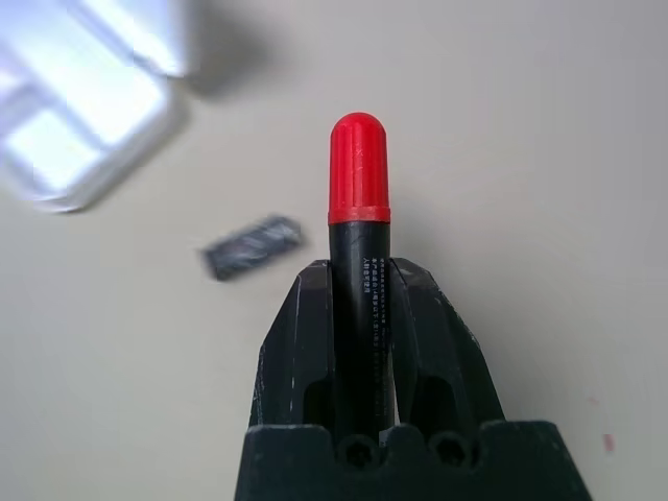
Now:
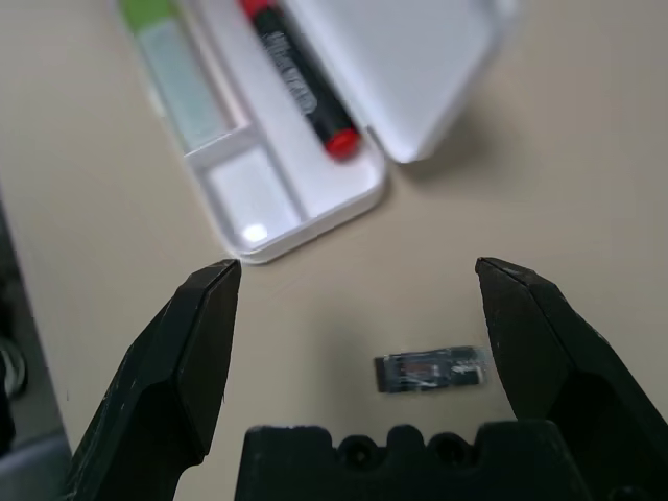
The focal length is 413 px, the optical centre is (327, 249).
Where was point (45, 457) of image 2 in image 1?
out of view
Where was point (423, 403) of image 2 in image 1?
[256, 279]
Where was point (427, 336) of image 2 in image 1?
[243, 225]
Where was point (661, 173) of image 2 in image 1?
[389, 37]
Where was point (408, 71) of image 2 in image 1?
out of view
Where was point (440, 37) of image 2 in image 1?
out of view
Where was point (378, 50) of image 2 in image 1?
out of view
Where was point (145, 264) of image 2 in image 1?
out of view
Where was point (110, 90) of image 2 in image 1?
out of view
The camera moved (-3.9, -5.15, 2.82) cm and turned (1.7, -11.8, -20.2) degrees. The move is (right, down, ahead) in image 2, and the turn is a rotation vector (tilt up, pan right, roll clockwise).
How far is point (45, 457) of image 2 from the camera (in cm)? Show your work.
In image 1: out of view, so can't triangulate
Depth by eye ≈ 31.0 cm
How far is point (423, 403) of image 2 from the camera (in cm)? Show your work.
In image 1: (256, 279)
Lens distortion: small
With the camera's turn undone = (256, 279) rotated by (-1.7, 11.8, 20.2) degrees = (332, 279)
Shift in y = 279 − 403 = -124 px
Pixels from centre = 279 − 249 = 30 px
Depth = (focal length × move down − pixels from centre × move ahead) / shift = (413 × (-5.15) − 30 × 2.82) / (-124) = (-2126.95 − 84.6) / (-124) = -2211.55 / (-124) = 17.8 cm
